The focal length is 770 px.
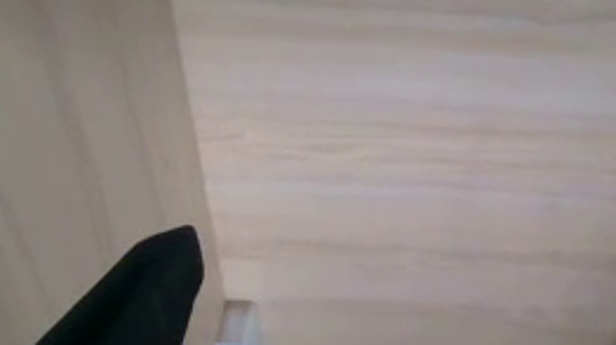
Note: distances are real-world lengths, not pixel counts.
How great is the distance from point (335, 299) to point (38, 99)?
24.89 inches

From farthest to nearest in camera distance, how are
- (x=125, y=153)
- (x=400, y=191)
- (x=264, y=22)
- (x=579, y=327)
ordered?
1. (x=579, y=327)
2. (x=400, y=191)
3. (x=264, y=22)
4. (x=125, y=153)

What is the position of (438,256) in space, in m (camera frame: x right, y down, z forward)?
(0.178, 0.114, 1.053)

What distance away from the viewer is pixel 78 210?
0.634 meters

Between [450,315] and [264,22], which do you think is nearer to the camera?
[264,22]

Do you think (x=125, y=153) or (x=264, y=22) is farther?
(x=264, y=22)

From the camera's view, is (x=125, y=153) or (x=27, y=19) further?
(x=125, y=153)

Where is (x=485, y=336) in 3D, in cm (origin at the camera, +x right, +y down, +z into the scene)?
(26.8, 24.6, 114.9)

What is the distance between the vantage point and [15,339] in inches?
20.90

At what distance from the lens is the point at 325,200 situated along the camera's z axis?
1.011 m

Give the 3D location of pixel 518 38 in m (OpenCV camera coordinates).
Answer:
(0.227, -0.143, 0.847)

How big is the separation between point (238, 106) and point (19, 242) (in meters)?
0.428

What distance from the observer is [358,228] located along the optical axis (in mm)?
1035

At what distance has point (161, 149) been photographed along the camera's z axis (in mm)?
844

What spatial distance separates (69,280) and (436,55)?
0.452 meters

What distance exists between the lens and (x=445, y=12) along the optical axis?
0.841 m

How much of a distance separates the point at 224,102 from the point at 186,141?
0.200 ft

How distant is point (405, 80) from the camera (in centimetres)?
89.3

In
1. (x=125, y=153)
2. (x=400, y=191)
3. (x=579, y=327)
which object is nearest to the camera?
(x=125, y=153)

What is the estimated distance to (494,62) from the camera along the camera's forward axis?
866 millimetres

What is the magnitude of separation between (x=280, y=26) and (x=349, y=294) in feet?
1.354

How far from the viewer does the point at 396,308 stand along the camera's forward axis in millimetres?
1126

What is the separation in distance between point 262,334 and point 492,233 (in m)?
0.371
